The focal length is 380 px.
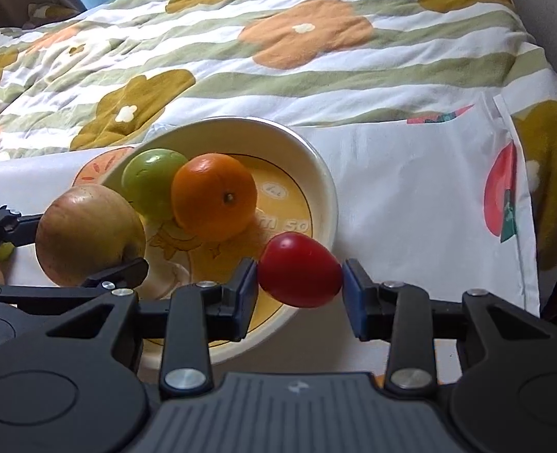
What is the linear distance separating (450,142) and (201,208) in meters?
0.193

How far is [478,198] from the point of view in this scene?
24.0 cm

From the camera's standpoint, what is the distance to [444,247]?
0.769 feet

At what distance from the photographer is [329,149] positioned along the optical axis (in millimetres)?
306

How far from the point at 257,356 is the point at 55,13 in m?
1.802

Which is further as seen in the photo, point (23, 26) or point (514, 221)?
point (23, 26)

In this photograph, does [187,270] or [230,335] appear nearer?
[230,335]

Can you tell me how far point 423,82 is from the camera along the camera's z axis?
0.569 m

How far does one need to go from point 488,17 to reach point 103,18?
3.740 feet

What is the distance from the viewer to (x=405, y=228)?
0.819ft

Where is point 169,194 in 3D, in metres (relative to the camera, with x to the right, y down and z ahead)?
(-0.076, -0.021, 0.261)

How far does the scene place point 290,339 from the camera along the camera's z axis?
9.01 inches

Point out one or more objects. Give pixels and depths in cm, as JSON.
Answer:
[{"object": "tomato", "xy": [300, 270], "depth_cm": 13.6}]

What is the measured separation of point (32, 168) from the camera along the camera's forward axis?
395mm

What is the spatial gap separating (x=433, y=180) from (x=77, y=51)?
44.07 inches

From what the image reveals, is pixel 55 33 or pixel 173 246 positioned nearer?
pixel 173 246

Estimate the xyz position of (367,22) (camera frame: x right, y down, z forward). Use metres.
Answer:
(0.187, -0.425, 0.709)

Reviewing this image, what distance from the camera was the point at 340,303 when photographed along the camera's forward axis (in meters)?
0.233
